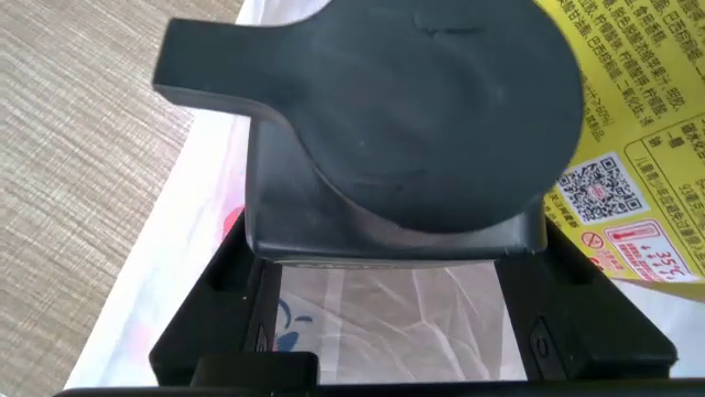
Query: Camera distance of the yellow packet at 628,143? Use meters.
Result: 0.114 m.
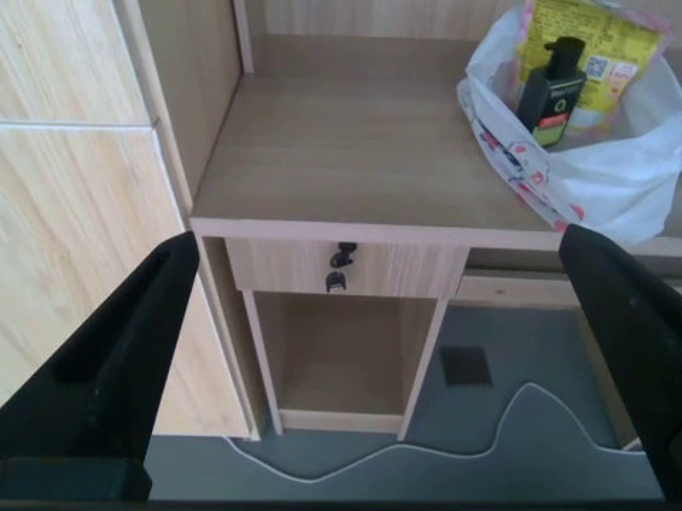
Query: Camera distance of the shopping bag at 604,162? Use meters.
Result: 0.385 m.
